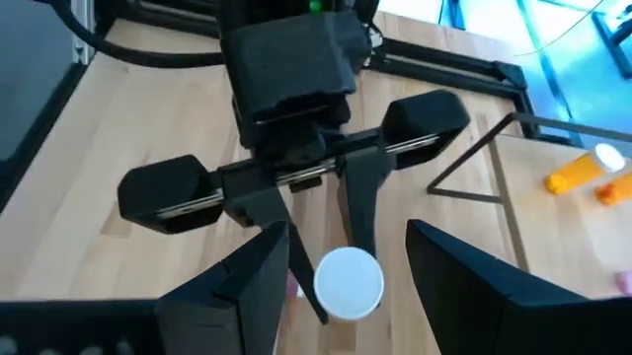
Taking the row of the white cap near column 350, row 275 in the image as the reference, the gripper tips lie above it.
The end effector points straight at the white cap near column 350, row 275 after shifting 0mm left and 18mm down.
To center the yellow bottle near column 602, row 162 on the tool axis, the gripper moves 237mm right and 29mm down.
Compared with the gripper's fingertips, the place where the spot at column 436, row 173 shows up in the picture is higher.
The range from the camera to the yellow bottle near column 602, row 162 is 279mm.
